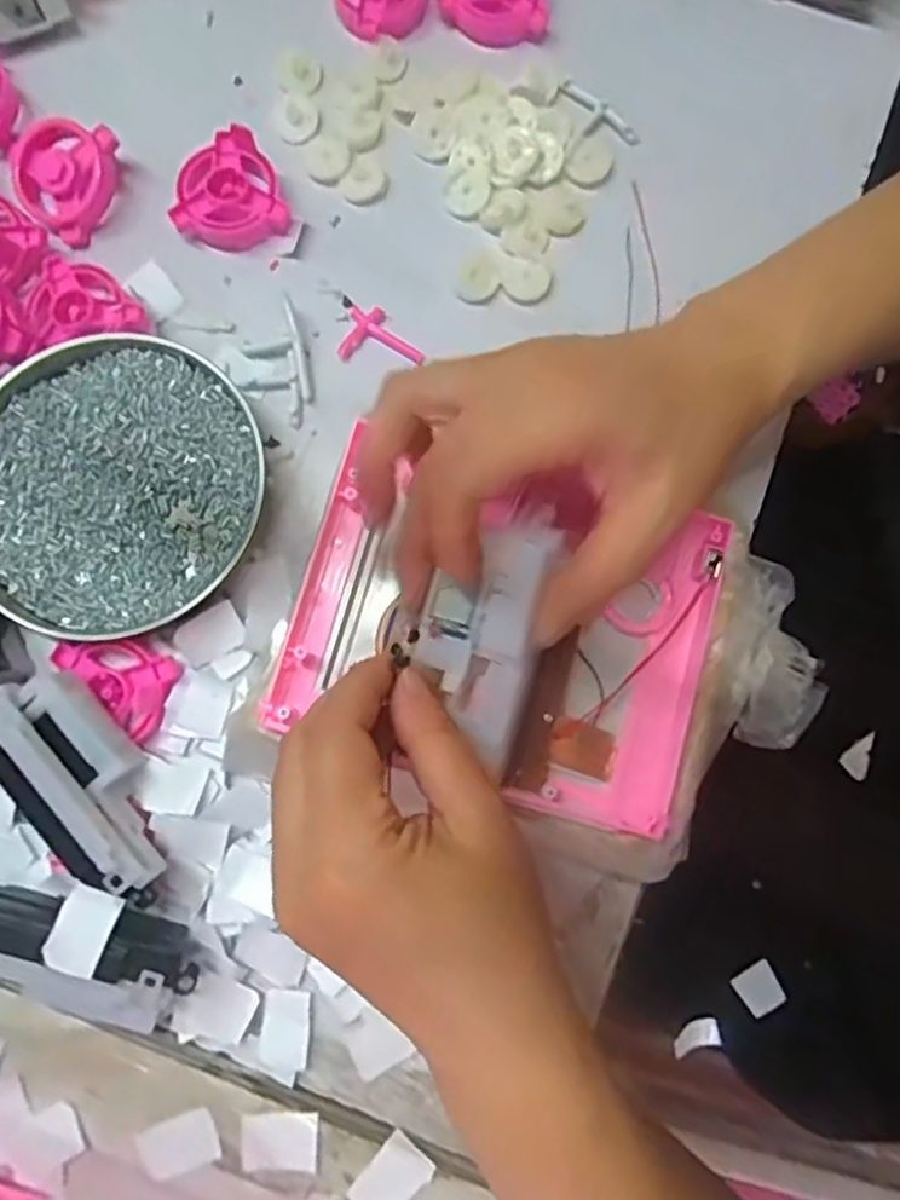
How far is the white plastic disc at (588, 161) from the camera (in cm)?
38.2
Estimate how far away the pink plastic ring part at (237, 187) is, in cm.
37.4
